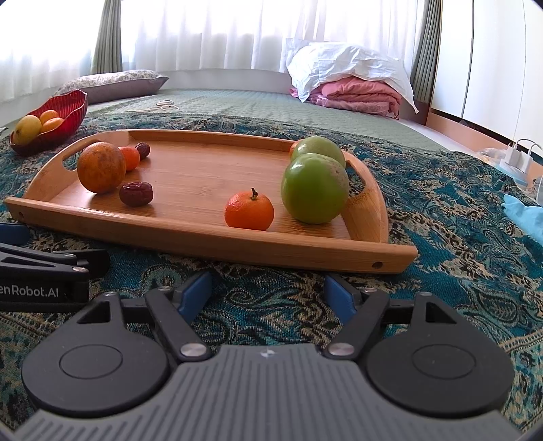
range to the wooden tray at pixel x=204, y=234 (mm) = 156
